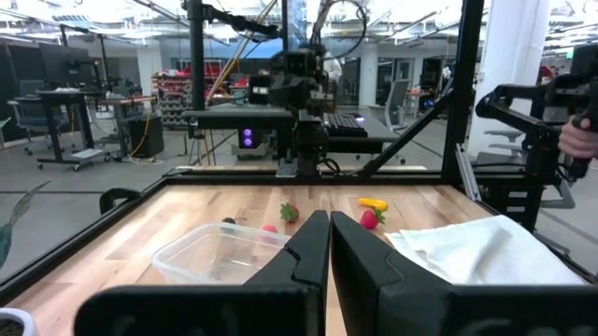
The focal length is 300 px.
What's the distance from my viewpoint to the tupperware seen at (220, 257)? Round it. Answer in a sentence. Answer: In camera coordinates, the tupperware seen at (220, 257) has a depth of 0.5 m.
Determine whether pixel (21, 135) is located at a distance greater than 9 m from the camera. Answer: No.
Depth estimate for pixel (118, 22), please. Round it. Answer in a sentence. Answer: The estimated depth of pixel (118, 22) from the camera is 4.8 m.
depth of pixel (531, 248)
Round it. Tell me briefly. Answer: The depth at pixel (531, 248) is 0.5 m.
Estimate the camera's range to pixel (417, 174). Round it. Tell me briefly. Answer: The picture puts pixel (417, 174) at a depth of 0.9 m.
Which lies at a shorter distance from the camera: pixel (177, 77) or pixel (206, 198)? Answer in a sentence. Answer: Of pixel (177, 77) and pixel (206, 198), nearest the camera position is pixel (206, 198).
